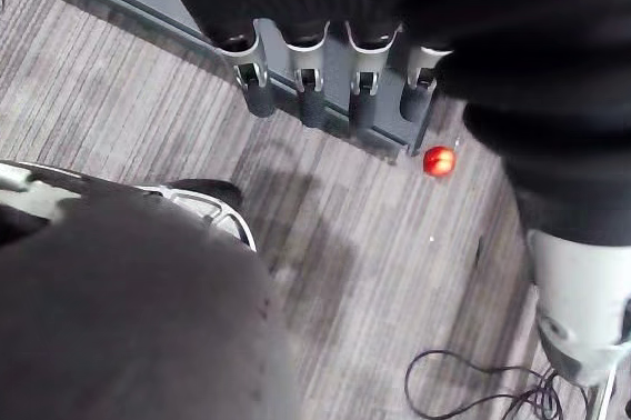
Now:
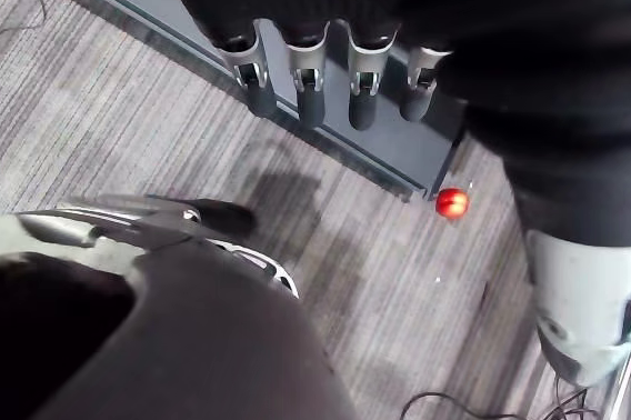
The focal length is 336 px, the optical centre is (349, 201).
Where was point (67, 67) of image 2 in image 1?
[31, 53]
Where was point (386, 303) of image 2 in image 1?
[381, 267]
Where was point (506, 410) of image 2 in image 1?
[509, 362]
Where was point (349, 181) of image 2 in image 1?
[333, 148]
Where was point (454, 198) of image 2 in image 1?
[441, 156]
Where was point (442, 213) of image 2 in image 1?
[430, 173]
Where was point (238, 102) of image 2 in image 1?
[210, 76]
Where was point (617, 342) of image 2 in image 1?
on the gripper
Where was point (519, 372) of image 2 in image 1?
[520, 324]
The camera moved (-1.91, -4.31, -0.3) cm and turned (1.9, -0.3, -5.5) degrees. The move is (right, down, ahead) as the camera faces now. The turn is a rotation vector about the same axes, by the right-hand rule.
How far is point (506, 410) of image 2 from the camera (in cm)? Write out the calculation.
Same point in image 1: (509, 362)
Lens distortion: small
With the camera's turn undone = (509, 362) rotated by (-1.9, 0.3, 5.5) degrees = (497, 391)
Shift in y = 391 - 410 = -19 px
Pixels from centre = 391 - 201 = 190 px
Depth = (focal length * move down - pixels from centre * move ahead) / shift = (336 * (-4.31) - 190 * (-0.3)) / (-19) = (-1448.16 - (-57)) / (-19) = -1391.16 / (-19) = 73.2 cm
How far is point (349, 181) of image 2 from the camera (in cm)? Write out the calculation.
Same point in image 1: (333, 148)
Lens distortion: small
With the camera's turn undone = (333, 148) rotated by (-1.9, 0.3, 5.5) degrees = (339, 158)
Shift in y = 158 - 181 = -23 px
Pixels from centre = 158 - 201 = -43 px
Depth = (focal length * move down - pixels from centre * move ahead) / shift = (336 * (-4.31) - (-43) * (-0.3)) / (-23) = (-1448.16 - 12.9) / (-23) = -1461.06 / (-23) = 63.5 cm
